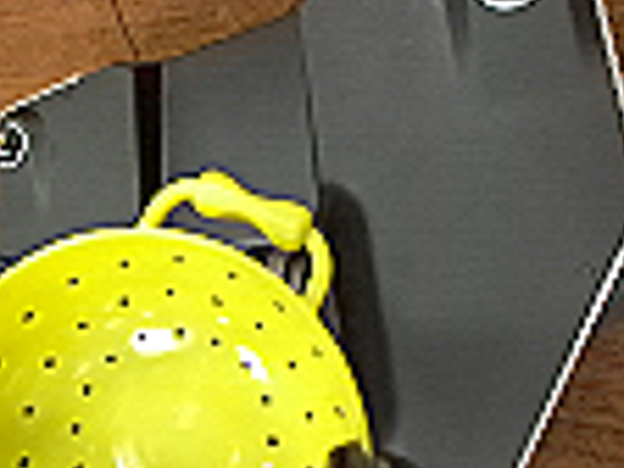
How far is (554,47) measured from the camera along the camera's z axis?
0.382m

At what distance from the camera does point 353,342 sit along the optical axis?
38.8 cm

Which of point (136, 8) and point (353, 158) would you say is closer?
point (353, 158)

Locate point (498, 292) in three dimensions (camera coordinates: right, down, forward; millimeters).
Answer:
(133, 42, 366)

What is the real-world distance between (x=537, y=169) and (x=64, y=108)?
0.489 m

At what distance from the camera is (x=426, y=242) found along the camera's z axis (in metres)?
0.390

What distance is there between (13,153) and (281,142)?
0.322m

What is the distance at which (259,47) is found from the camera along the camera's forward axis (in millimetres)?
527

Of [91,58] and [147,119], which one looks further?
[91,58]

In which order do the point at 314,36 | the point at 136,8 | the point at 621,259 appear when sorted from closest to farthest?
1. the point at 621,259
2. the point at 314,36
3. the point at 136,8

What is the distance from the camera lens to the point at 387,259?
0.395 meters

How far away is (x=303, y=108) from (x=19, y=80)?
25.23 inches

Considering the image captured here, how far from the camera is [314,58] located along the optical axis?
1.476ft

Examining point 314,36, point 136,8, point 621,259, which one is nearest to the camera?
point 621,259

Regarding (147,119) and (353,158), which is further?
(147,119)

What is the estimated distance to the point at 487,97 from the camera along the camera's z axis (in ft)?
1.297

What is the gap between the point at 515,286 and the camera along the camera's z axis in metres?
0.363

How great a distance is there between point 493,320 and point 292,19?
35.3 centimetres

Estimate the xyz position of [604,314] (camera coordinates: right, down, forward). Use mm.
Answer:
(219, 61, 387)

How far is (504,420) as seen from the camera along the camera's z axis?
348mm

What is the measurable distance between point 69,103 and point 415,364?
46.3 cm

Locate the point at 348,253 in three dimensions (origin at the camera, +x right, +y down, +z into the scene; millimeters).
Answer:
(29, 16, 405)

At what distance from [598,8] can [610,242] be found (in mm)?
170
